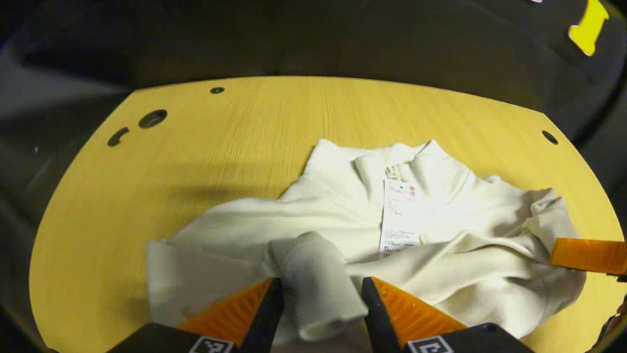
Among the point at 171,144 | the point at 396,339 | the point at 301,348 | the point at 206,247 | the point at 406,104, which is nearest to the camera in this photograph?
the point at 396,339

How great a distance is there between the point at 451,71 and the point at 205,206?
1.573ft

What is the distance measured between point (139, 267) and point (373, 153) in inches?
11.69

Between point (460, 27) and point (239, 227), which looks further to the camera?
point (460, 27)

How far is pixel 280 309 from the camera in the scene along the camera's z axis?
0.377 ft

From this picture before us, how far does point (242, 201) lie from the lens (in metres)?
0.209

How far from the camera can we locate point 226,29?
10.68 inches

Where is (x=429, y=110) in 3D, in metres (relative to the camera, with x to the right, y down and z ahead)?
(0.200, -0.130, 0.367)

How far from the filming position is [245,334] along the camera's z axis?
7.1 cm

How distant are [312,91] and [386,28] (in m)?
0.173

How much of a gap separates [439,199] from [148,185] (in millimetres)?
335

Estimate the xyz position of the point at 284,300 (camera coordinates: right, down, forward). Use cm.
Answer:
(-1.8, 8.3, 12.3)

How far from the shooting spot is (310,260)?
0.127m

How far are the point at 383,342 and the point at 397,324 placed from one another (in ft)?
0.034

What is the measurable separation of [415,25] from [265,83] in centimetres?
27.6

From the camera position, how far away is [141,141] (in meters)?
0.305

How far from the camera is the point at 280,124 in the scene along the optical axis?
331 millimetres

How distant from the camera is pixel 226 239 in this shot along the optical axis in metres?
0.178

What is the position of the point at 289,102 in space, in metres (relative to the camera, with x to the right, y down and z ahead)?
(-0.038, -0.133, 0.364)

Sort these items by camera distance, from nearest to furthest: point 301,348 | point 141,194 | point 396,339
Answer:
point 396,339
point 301,348
point 141,194

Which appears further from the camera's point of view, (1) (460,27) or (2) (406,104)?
(2) (406,104)

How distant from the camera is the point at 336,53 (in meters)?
0.342
